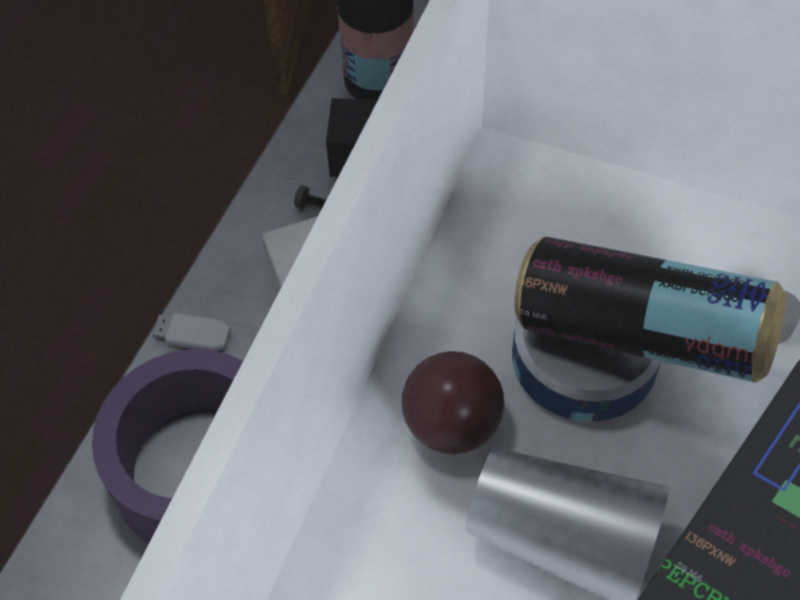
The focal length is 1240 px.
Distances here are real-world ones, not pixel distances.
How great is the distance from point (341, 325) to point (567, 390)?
0.137 metres

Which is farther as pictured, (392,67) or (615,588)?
(392,67)

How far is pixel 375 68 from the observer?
2.655 ft

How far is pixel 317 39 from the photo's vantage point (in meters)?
1.697

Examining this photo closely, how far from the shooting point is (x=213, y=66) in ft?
5.494

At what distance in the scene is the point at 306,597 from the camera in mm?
658

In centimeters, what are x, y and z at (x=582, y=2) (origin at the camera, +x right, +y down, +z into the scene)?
(10.3, -16.8, 70.1)

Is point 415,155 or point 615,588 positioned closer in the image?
point 615,588

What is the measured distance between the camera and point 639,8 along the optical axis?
27.12 inches

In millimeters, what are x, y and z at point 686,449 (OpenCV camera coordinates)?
(161, 84, 698)

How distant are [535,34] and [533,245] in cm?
14.3

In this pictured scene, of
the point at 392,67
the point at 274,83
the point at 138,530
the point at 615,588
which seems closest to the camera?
the point at 615,588

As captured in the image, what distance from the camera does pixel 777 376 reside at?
72.2 centimetres

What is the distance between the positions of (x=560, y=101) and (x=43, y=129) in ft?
3.359

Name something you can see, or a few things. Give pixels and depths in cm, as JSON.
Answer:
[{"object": "plug", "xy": [192, 332], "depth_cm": 74.0}, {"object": "cup", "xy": [569, 520], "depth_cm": 61.5}]

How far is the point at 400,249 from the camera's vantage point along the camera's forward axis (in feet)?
2.315

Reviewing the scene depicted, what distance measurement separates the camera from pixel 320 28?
5.602 ft

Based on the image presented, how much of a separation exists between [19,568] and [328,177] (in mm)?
308
